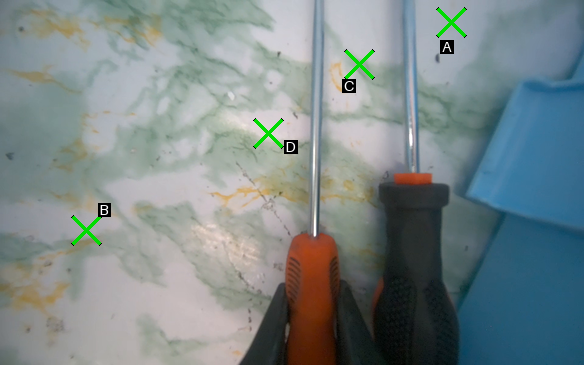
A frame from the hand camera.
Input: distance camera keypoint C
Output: 88 millimeters
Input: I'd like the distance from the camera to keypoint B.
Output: 99 millimeters
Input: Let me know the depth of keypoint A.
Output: 86 millimeters
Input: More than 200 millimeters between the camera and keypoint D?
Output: No
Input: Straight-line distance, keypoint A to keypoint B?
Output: 189 millimeters
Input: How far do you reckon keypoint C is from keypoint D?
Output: 48 millimeters
